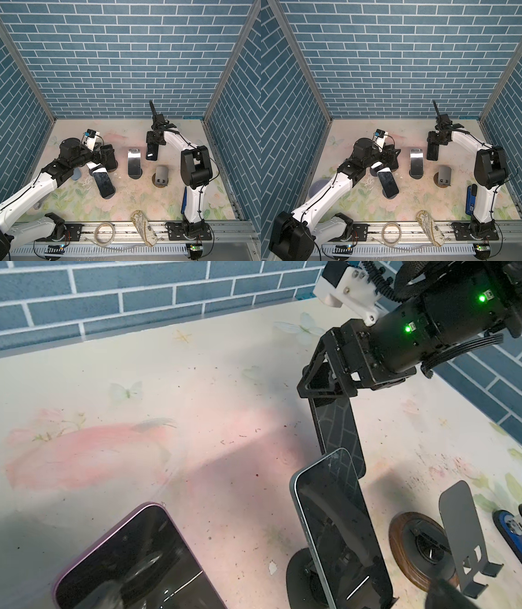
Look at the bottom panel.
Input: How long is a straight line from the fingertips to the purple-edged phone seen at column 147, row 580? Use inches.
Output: 5 in
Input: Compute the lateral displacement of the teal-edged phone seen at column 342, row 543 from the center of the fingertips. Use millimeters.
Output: right by 64 mm
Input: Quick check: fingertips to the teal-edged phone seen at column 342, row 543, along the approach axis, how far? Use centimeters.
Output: 13 cm
